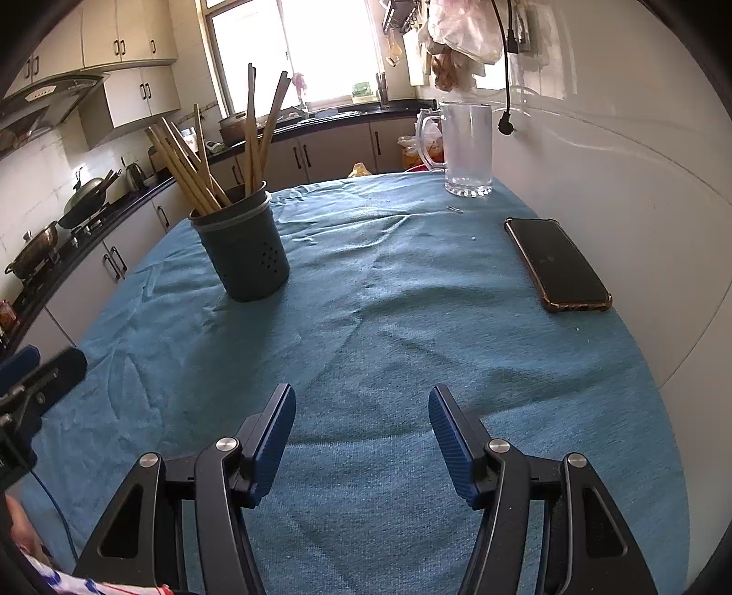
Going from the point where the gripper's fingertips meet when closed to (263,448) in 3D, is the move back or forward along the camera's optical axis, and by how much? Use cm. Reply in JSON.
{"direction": "back", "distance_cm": 5.2}

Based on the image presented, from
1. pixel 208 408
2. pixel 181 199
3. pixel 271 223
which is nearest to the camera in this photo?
pixel 208 408

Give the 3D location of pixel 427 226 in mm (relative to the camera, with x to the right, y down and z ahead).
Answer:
(80, -110, 325)

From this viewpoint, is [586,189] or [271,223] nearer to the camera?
[271,223]

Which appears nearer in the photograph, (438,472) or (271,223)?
(438,472)

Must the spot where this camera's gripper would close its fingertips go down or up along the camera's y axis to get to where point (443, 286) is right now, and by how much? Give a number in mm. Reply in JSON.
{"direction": "up", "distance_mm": 64}

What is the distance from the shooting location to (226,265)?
0.240m

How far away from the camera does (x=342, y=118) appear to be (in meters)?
1.124

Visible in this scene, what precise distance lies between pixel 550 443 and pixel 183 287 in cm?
41.4

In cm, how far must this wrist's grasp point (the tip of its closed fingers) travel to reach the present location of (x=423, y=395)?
5.9

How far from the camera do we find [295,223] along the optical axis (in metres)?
0.389

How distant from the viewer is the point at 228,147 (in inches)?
55.97

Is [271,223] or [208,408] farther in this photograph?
[271,223]

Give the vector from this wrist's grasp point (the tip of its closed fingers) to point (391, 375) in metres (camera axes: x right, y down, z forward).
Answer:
(0.019, 0.004, 0.057)

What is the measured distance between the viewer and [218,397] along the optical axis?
191 millimetres

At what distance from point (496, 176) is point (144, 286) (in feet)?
2.803

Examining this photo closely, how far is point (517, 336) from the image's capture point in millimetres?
191

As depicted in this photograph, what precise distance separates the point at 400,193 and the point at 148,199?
130.7 cm

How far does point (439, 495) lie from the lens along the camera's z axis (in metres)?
0.123

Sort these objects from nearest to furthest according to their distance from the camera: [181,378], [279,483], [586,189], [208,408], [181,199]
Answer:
[279,483] → [208,408] → [181,378] → [586,189] → [181,199]

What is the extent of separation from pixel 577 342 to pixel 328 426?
197 millimetres

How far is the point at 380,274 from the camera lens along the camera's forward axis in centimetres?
26.8

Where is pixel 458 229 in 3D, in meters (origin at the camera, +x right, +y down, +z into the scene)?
(0.116, -0.104, 0.312)

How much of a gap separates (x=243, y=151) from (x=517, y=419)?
1608 mm

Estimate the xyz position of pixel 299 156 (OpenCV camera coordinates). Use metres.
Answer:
(-0.319, -0.827, 1.264)

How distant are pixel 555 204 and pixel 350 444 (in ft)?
1.754

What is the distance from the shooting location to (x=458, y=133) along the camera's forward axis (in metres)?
0.332
